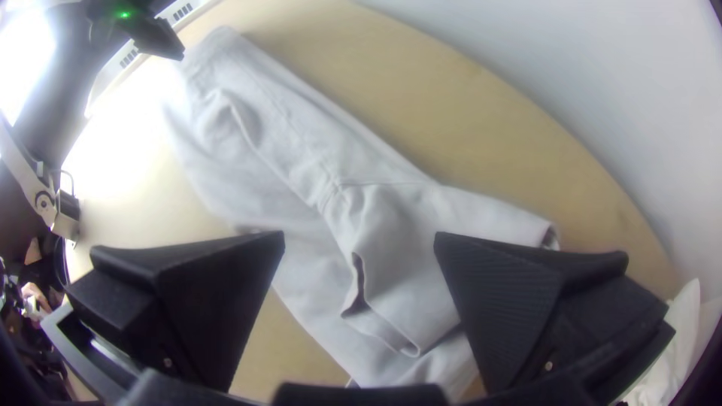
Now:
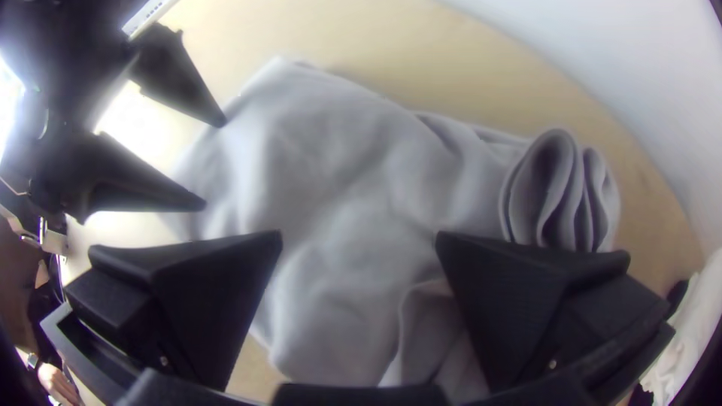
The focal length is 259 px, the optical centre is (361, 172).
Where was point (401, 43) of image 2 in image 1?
[428, 88]
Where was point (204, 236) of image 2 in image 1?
hidden
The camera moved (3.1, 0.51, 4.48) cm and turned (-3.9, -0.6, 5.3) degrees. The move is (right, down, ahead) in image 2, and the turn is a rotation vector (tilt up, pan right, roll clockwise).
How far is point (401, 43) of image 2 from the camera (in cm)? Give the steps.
Same point in image 1: (428, 88)
Lens distortion: too large to triangulate
Depth by eye ≈ 23.8 cm
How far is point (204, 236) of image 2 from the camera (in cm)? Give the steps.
Same point in image 1: hidden, so can't triangulate
Depth by eye ≈ 14.5 cm
